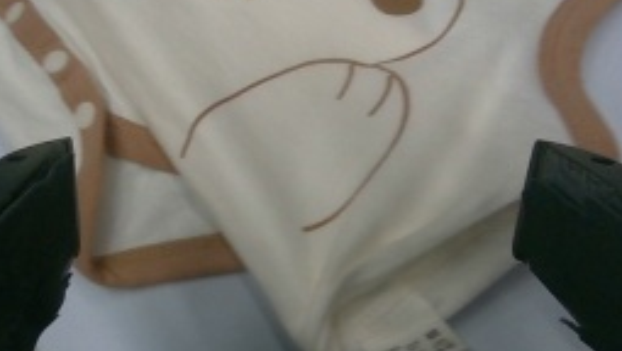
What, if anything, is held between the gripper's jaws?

Nothing appears to be held between the jaws.

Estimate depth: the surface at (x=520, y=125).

approximately 16.3 centimeters

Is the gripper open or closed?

Open

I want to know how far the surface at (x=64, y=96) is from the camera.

approximately 16.2 centimeters

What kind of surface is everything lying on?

It is lying on a plain, pale bluish-grey surface.

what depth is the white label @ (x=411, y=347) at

approximately 14.0 centimeters

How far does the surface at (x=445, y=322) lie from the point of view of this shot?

approximately 14.3 centimeters

